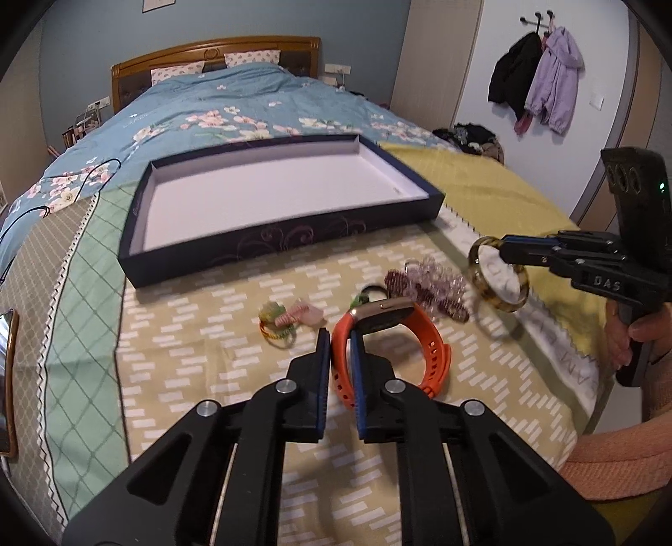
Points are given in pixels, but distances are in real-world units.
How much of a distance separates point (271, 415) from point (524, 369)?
0.606ft

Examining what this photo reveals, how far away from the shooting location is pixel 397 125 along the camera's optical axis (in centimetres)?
88.2

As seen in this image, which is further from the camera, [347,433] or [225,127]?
[225,127]

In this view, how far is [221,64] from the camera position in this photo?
53.03 inches

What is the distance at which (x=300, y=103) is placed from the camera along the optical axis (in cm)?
99.5

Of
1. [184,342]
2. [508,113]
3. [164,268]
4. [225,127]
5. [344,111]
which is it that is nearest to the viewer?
[184,342]

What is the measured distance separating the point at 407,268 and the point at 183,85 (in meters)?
1.942

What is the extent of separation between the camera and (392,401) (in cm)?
6.7

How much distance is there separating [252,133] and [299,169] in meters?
0.363

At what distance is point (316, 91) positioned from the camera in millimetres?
1231

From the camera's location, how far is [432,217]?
0.260 meters

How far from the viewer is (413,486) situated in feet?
0.121

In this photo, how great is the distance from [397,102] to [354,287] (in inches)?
106.92

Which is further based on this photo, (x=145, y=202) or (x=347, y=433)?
(x=145, y=202)

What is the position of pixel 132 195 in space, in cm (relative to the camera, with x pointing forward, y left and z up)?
(23.4, 25.5, 9.4)

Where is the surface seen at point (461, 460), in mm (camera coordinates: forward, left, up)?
(49, -32, -50)

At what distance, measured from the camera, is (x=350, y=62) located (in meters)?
1.838

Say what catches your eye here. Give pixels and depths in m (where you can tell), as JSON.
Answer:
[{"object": "orange rubber-strapped watch", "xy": [391, 336], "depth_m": 0.160}, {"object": "white door", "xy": [588, 50]}]
